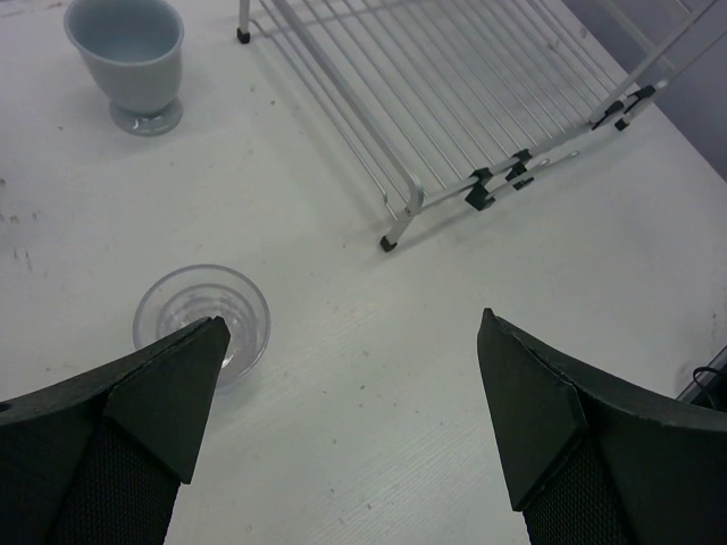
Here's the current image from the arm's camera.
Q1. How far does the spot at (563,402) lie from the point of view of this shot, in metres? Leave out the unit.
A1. 0.090

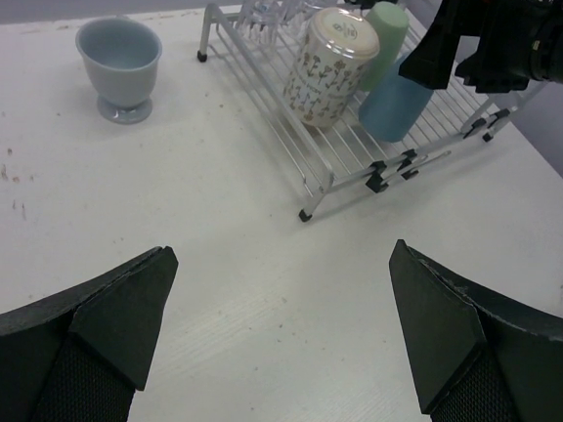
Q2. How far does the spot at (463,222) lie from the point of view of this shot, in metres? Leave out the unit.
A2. 0.559

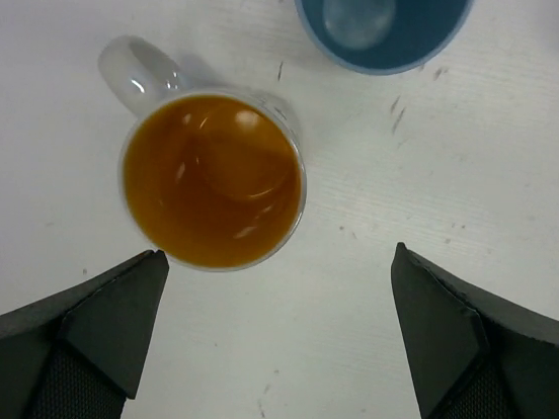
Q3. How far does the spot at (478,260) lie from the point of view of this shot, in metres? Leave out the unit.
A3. 0.316

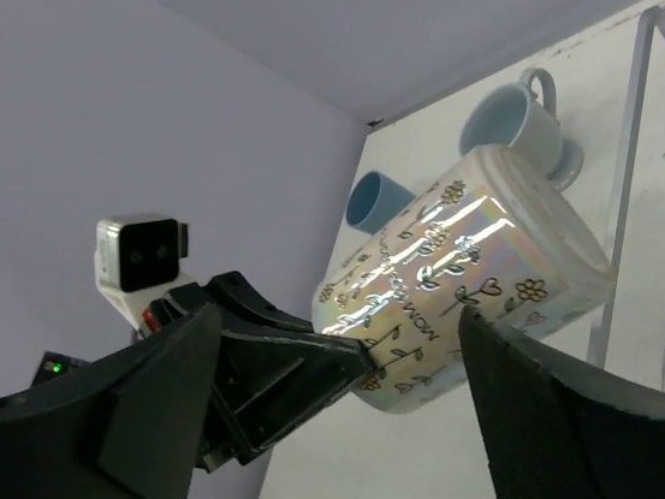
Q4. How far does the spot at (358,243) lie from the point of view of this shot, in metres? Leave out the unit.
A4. 0.783

